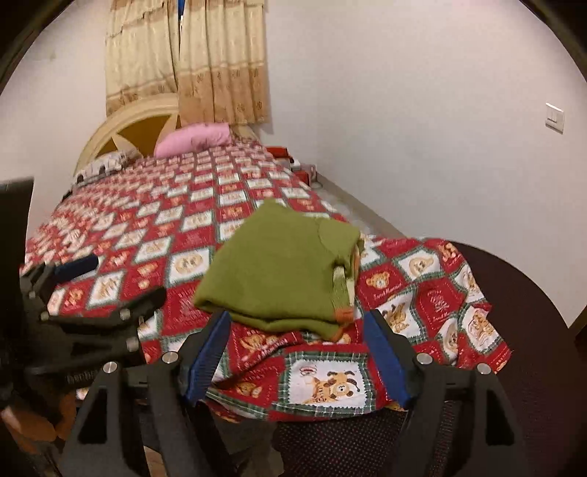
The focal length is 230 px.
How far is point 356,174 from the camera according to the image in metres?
1.64

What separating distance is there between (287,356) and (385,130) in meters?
1.42

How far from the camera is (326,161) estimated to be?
6.596 ft

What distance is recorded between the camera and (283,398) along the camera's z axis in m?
0.19

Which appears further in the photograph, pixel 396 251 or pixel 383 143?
pixel 383 143

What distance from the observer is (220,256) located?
1.030 feet

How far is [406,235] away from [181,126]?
6.298 feet

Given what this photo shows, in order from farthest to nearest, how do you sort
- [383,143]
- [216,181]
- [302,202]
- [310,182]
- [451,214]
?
[310,182] > [383,143] > [451,214] > [216,181] > [302,202]

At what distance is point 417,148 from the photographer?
39.48 inches

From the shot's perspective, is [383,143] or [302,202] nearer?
[302,202]

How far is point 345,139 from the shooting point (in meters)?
1.63

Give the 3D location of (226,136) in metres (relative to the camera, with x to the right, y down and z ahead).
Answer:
(-0.462, -0.784, 1.326)

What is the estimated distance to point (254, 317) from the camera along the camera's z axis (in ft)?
0.87

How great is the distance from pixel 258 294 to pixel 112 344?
0.19m

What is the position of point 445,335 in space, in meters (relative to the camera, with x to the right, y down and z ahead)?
(0.186, 0.101, 0.221)

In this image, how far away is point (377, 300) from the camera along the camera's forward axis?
293 mm

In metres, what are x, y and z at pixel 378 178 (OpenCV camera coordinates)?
(0.565, -0.507, 1.400)

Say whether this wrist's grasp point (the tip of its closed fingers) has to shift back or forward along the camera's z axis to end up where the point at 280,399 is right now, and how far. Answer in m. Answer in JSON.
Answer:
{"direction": "forward", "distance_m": 0.059}

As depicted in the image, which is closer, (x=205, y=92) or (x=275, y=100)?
(x=205, y=92)

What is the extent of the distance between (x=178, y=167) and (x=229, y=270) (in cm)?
100.1

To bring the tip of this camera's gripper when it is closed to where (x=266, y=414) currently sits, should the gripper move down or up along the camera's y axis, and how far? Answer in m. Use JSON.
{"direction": "down", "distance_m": 0.111}

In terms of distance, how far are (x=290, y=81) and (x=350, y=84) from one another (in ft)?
2.19

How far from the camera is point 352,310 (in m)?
0.24

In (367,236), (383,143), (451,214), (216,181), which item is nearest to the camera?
(367,236)

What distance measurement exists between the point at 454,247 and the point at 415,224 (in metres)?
0.92

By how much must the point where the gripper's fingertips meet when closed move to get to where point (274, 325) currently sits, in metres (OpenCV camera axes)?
(-0.025, 0.049, 0.127)

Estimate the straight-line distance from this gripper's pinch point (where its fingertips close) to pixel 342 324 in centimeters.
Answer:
12.8
